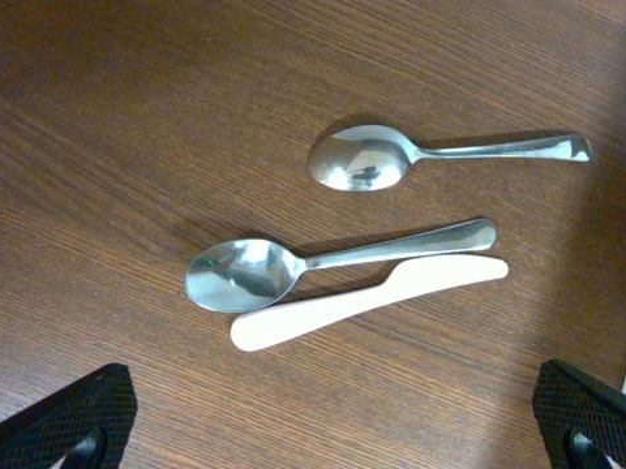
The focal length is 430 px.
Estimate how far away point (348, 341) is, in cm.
25.9
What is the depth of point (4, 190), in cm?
25.2
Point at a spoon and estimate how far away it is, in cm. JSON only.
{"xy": [367, 155], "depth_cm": 26.5}
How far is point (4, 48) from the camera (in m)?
0.263
